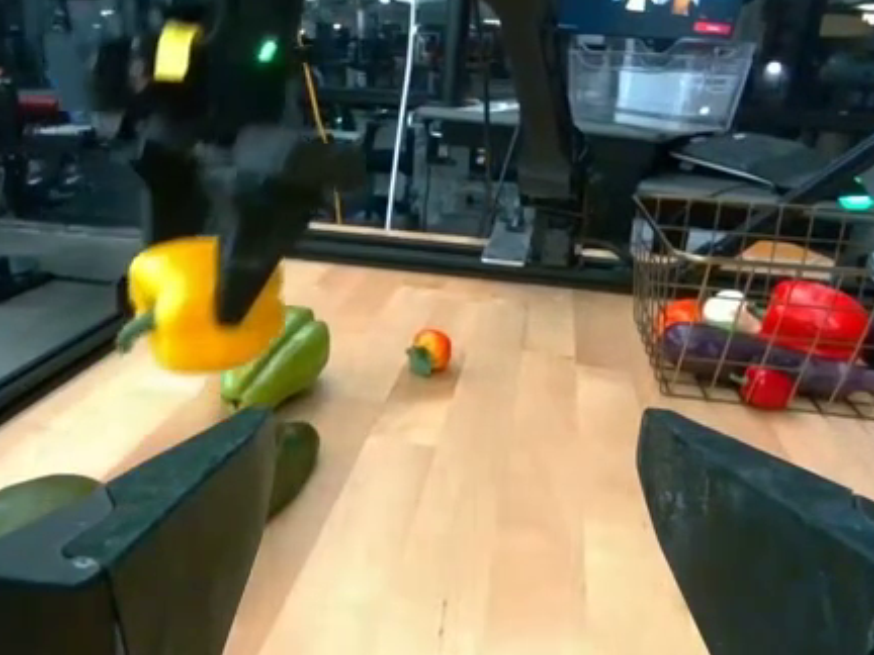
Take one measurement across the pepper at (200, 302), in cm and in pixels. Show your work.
Actual span: about 6.9 cm
Edge pixels: (200, 237), (200, 370)
Apparent span = 370 - 237 = 133 px
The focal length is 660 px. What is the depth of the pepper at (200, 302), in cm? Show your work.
Distance from the camera = focal length * actual span / apparent span = 660 * 6.9 / 133 = 34.2 cm
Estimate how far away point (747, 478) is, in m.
0.079
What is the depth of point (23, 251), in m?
3.497
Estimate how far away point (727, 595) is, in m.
0.083
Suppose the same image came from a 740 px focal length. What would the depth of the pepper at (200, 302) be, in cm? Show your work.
Distance from the camera = focal length * actual span / apparent span = 740 * 6.9 / 133 = 38.4 cm
